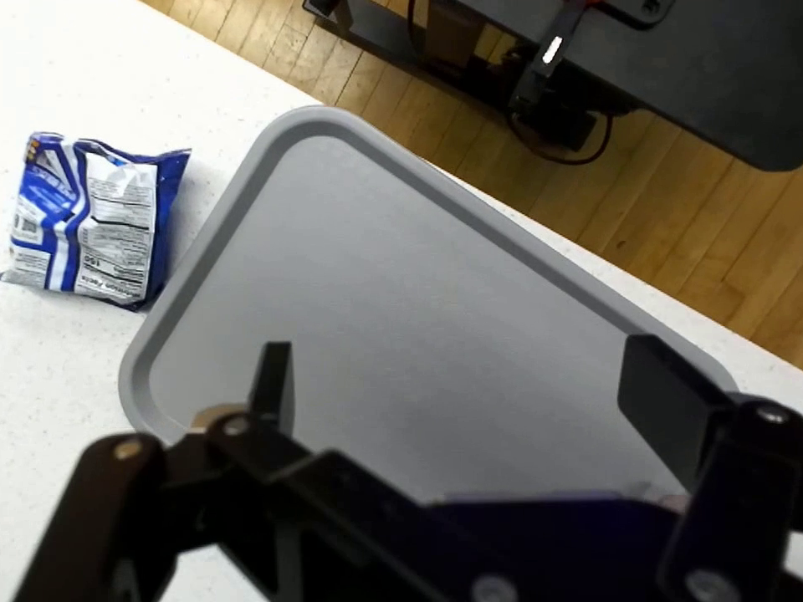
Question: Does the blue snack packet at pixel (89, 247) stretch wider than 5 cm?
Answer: yes

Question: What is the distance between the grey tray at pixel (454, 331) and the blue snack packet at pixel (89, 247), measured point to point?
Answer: About 27.7 cm apart.

